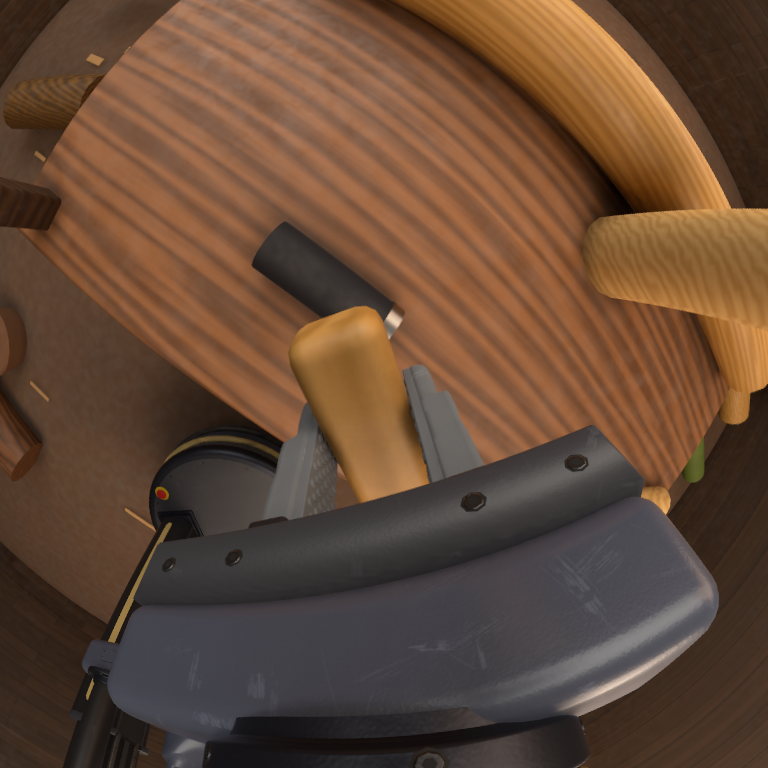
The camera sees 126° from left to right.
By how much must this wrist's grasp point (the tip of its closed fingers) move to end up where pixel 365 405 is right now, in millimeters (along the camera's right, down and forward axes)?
(0, 0, -36)

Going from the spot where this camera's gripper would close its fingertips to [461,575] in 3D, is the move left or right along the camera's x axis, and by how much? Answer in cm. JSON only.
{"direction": "right", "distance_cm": 1.8}

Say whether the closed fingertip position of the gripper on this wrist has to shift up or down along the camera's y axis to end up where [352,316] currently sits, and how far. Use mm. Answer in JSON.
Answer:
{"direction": "up", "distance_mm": 30}

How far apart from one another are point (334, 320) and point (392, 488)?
70mm

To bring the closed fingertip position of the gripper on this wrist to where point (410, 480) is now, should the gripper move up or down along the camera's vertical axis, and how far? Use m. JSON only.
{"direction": "down", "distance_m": 0.031}

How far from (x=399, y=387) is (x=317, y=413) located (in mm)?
30

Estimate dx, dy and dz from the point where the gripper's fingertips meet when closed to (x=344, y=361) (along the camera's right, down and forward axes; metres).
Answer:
(-0.006, -0.015, -0.044)

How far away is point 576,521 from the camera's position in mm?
48

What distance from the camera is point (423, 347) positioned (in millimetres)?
505

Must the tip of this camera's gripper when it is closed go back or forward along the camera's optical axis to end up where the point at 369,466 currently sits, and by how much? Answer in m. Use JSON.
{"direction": "back", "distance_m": 0.025}

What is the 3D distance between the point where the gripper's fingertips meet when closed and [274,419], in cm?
38.2

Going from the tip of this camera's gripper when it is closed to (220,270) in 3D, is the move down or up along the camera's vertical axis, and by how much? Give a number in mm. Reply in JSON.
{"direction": "up", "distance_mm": 164}

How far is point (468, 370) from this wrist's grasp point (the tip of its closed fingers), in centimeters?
39.6

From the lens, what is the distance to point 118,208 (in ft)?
1.215

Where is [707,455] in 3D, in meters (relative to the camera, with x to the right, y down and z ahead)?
(2.293, 0.507, 1.688)

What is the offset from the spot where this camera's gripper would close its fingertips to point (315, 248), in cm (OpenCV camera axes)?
(-7.5, -16.9, 23.5)

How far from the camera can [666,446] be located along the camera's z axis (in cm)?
67.3

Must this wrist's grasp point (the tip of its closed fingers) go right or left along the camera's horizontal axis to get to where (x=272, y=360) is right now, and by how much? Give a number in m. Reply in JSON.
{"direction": "left", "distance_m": 0.151}

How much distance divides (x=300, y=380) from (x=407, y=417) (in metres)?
0.040

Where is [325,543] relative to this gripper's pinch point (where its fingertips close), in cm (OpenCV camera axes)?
(-0.5, 2.2, -9.5)
